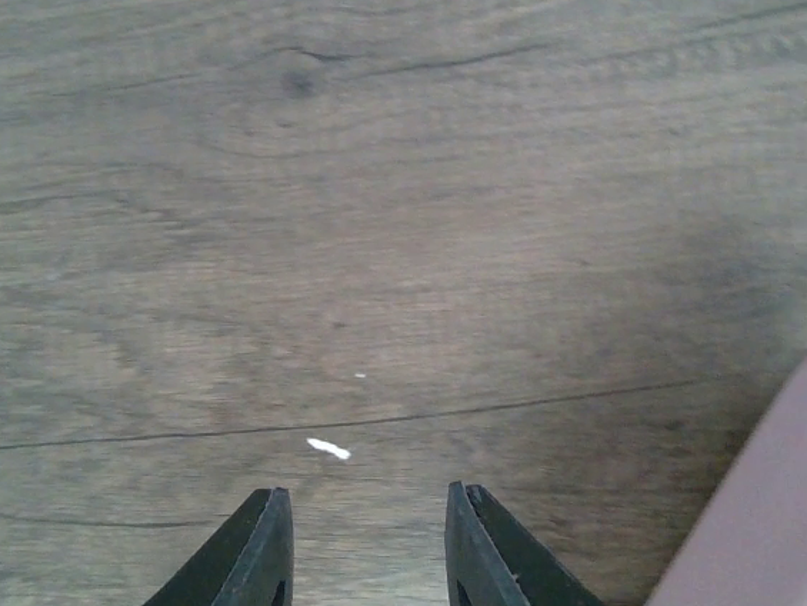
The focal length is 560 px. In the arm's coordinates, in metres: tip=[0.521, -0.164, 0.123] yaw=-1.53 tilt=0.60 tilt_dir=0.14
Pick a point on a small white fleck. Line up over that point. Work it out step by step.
Small white fleck: pixel (319, 445)
Going straight down, the gripper lands at: (393, 459)
Offset right in the picture ≈ -0.028 m
Offset up in the picture ≈ 0.005 m
Picture right, in the arm's axes = (cos(yaw), sin(yaw)) = (cos(-1.53), sin(-1.53)) = (0.041, -0.999)
Picture up, in the arm's axes = (-sin(yaw), cos(yaw)) = (0.999, 0.041)
Move = offset right × picture right + offset up × picture up = -0.028 × (0.041, -0.999) + 0.005 × (0.999, 0.041) = (0.004, 0.028) m
Goal = tip + move = (0.521, -0.164) + (0.004, 0.028) = (0.525, -0.136) m
Length of the move = √(0.004² + 0.028²) = 0.028 m
Already lined up (within 0.02 m)? 0.028 ≥ 0.02, so no
